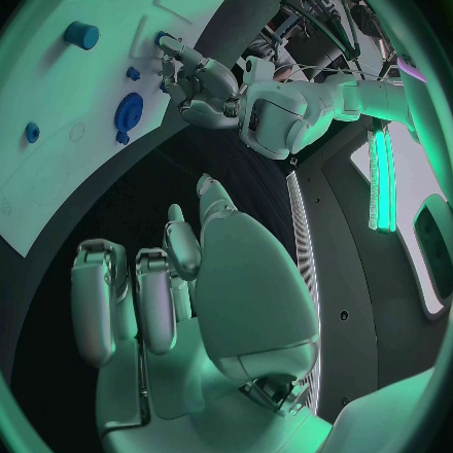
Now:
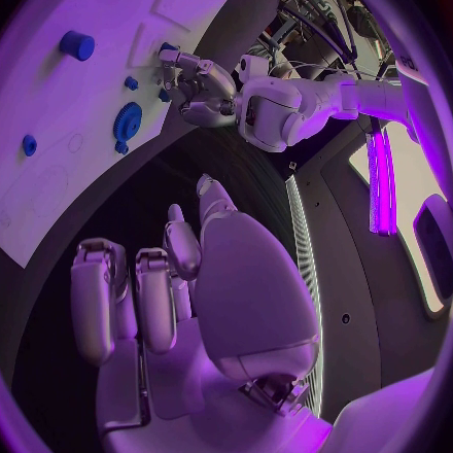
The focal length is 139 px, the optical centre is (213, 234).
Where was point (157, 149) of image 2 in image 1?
[157, 141]
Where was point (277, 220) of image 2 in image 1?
[277, 216]
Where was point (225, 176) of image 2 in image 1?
[226, 170]
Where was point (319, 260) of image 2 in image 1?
[319, 259]
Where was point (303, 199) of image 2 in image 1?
[303, 195]
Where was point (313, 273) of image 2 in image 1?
[312, 271]
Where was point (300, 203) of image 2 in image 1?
[300, 199]
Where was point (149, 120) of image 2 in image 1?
[150, 112]
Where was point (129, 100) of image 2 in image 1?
[130, 90]
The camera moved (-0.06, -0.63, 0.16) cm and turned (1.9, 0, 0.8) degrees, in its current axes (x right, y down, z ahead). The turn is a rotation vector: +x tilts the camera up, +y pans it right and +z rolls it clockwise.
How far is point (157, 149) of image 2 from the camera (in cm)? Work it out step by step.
Same point in image 1: (157, 141)
Lens distortion: too large to triangulate
Depth by eye ≈ 44.1 cm
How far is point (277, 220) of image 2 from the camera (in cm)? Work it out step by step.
Same point in image 1: (277, 216)
Lens distortion: too large to triangulate
Depth by eye ≈ 164.9 cm
